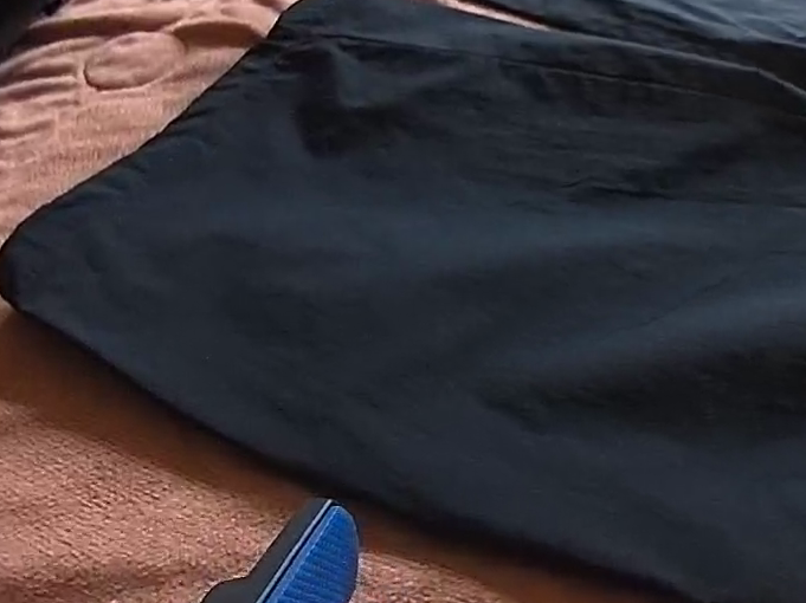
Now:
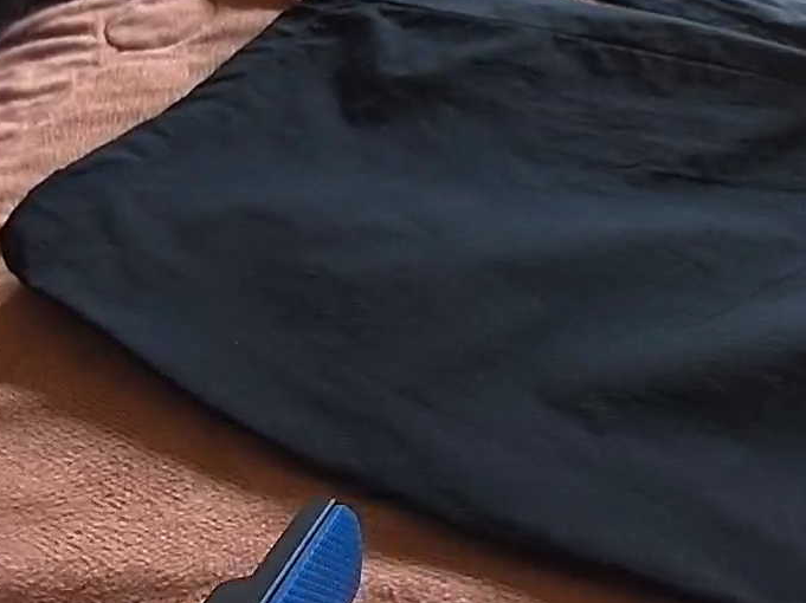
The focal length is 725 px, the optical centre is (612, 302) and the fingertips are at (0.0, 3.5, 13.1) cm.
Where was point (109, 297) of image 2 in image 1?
[93, 319]
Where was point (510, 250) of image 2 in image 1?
[458, 266]
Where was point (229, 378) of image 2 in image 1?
[201, 390]
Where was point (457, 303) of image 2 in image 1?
[408, 317]
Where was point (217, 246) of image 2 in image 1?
[190, 270]
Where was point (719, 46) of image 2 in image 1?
[660, 66]
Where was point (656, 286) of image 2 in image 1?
[594, 296]
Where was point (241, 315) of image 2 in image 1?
[212, 332]
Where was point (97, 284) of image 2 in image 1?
[82, 308]
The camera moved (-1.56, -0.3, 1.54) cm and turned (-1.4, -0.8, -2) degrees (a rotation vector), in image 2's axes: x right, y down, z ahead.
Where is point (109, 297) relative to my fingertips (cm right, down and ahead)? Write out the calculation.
Match in image 1: (93, 319)
Lens distortion: too large to triangulate
Estimated depth ≈ 15.7 cm
Right of the camera ≈ -13.2 cm
Down from the camera ≈ -0.1 cm
Offset = (right, down, depth) − fingertips = (-13.2, -0.1, 15.7) − (0.0, 3.5, 13.1) = (-13.2, -3.6, 2.6) cm
Is that point where the fingertips would close? no
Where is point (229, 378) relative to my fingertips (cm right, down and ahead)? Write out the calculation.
Match in image 1: (201, 390)
Lens distortion: too large to triangulate
Estimated depth ≈ 15.8 cm
Right of the camera ≈ -9.3 cm
Down from the camera ≈ 1.9 cm
Offset = (right, down, depth) − fingertips = (-9.3, 1.9, 15.8) − (0.0, 3.5, 13.1) = (-9.3, -1.6, 2.7) cm
Is that point where the fingertips would close? no
